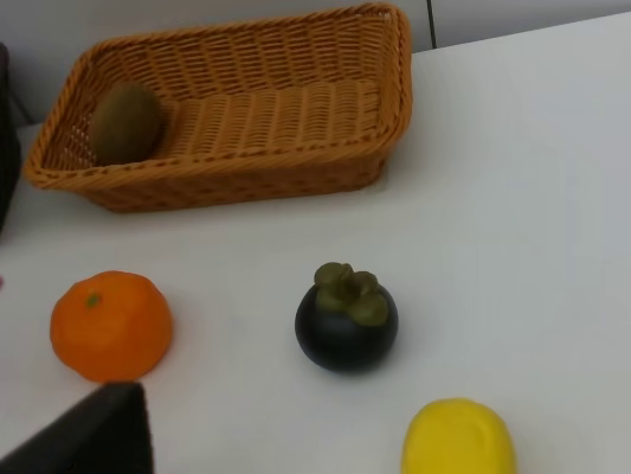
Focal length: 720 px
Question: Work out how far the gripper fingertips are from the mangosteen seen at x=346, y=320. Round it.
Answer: 0.29 metres

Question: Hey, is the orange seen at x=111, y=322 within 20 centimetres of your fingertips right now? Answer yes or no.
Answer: no

